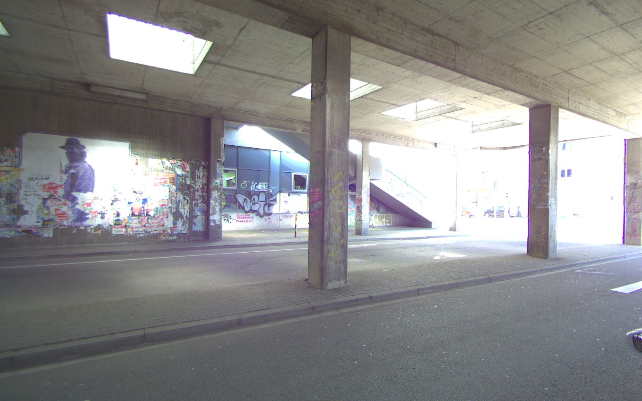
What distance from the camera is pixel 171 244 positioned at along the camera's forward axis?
35.1ft

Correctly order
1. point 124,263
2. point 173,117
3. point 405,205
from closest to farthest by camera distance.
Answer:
point 124,263, point 173,117, point 405,205

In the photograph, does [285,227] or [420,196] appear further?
[420,196]

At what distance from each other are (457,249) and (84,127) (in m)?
12.4

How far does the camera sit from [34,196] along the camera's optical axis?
385 inches

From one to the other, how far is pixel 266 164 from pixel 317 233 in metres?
12.5

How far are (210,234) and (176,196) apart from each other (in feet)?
5.84

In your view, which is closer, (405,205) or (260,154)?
(260,154)

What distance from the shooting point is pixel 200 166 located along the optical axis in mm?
12219

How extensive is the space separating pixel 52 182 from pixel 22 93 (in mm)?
2579

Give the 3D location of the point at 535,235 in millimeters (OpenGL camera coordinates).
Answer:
(5883, -869, -9150)

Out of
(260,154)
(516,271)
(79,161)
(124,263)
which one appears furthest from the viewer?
(260,154)

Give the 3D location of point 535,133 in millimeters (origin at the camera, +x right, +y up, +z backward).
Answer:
(5893, 1850, -9144)

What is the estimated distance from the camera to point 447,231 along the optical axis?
17812 mm

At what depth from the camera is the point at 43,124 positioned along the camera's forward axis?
985 cm

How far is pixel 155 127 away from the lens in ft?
37.5

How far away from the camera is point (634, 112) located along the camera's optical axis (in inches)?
468

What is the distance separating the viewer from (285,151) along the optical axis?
58.4 feet

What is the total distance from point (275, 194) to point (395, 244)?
7756 millimetres

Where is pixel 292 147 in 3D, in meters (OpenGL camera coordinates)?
(-1.56, 2.64, -16.30)

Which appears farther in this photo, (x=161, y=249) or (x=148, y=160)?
(x=148, y=160)

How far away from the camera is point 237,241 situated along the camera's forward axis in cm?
1171

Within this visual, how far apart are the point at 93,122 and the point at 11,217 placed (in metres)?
3.47
